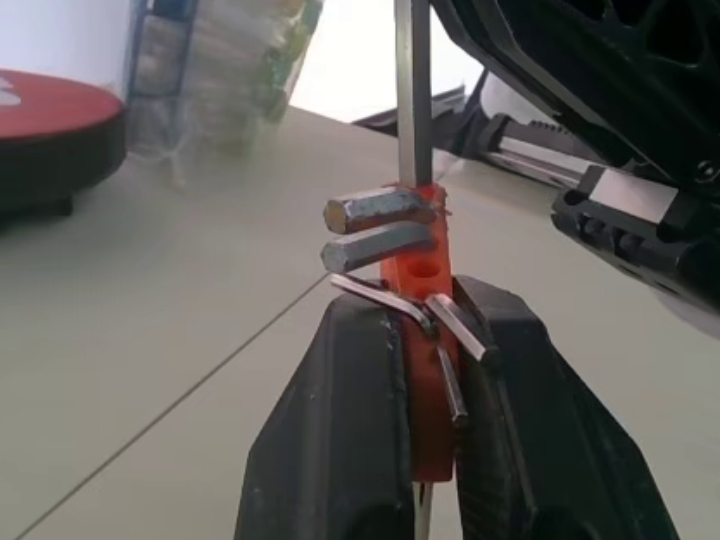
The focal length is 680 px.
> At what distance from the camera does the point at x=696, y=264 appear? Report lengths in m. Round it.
Maybe 0.11 m.
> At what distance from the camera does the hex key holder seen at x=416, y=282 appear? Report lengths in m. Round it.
Maybe 0.09 m.
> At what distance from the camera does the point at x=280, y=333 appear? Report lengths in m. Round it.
Maybe 0.39 m.
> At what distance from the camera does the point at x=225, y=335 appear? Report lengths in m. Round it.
Maybe 0.38 m.
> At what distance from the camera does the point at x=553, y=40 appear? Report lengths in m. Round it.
Maybe 0.09 m.
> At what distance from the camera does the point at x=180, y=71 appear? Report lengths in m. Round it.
Maybe 0.55 m.
